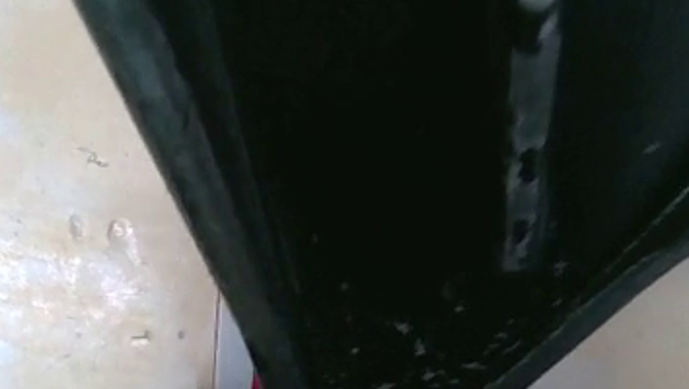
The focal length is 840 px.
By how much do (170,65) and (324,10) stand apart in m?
0.012

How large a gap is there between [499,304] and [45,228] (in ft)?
0.301

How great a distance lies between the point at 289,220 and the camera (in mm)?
67

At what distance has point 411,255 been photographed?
70 millimetres

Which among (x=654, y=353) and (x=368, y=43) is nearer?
(x=368, y=43)

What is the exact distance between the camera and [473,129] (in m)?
0.062

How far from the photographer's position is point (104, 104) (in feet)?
0.447

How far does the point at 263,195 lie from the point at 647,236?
3.2 cm

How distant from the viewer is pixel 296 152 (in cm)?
6.3

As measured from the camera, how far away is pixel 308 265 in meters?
0.070

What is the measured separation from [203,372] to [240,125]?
0.095 meters

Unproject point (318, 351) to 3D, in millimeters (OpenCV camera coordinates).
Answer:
(-2, 14, 76)

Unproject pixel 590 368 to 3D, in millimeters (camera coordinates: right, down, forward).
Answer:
(44, 31, 147)

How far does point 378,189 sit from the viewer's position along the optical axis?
2.58 inches

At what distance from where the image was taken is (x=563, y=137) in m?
0.063

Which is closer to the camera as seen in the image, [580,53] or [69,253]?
[580,53]

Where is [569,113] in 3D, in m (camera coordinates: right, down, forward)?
(0.016, -0.006, 0.062)

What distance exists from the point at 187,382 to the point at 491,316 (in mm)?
85

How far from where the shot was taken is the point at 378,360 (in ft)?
0.255

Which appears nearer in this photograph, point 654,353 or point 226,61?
point 226,61
